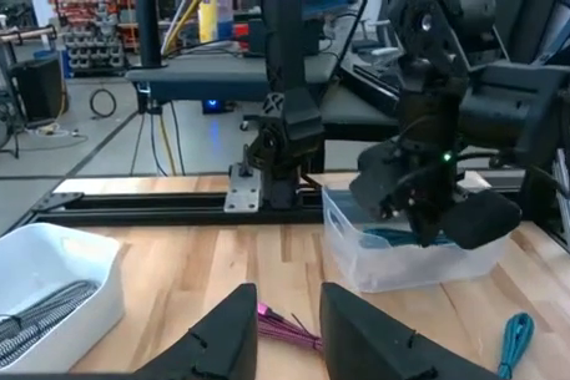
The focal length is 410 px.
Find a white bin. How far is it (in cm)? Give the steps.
Pixel: (379, 267)
Endpoints: (324, 227), (474, 277)
Apparent size = √((474 − 324)² + (277 − 227)²) = 158 px
Physical size ≈ 18.6 cm
Depth = focal length × physical size / apparent size = 410 × 18.6 / 158 = 48.3 cm
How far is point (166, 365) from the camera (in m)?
0.063
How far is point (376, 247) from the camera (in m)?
0.428
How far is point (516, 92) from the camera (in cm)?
30.1
